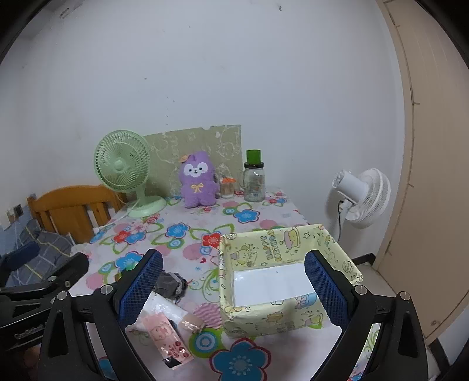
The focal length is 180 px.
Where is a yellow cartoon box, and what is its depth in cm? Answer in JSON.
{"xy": [267, 295], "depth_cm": 28.3}
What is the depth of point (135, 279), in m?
0.075
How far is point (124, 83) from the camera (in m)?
0.560
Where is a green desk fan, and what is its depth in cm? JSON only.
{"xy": [122, 152], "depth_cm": 48.2}
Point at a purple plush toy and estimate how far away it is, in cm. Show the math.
Position in the image: (199, 188)
Endpoints: (180, 181), (213, 177)
Size in pixels = √((213 - 180)² + (181 - 177)²) = 33 px
Actual size ≈ 12.8 cm
Distance = focal length · actual size / size in pixels = 180 · 12.8 / 33 = 69.8 cm
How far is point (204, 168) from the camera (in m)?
0.666
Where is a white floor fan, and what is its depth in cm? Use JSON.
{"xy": [367, 193], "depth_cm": 62.1}
